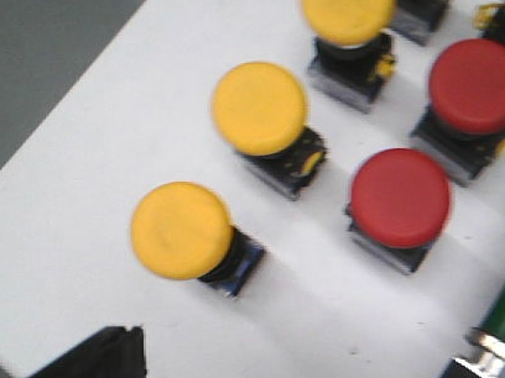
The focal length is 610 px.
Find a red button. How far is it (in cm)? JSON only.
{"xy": [400, 198], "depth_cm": 22.2}
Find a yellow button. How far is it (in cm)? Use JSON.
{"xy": [181, 229], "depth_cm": 22.5}
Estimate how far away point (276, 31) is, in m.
0.324
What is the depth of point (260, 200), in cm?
30.4
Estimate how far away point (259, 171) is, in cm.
28.2
